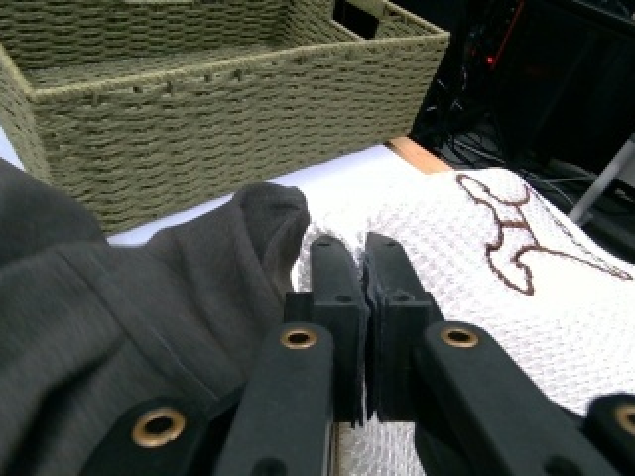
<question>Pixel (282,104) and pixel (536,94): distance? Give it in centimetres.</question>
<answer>145.9 centimeters</answer>
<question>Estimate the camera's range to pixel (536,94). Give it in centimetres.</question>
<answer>150.4 centimeters</answer>
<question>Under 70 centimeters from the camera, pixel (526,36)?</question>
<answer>no</answer>
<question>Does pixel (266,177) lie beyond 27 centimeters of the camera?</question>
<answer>yes</answer>
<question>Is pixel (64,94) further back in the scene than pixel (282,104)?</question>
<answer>no</answer>
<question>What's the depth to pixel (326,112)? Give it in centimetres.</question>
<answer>38.8 centimeters</answer>
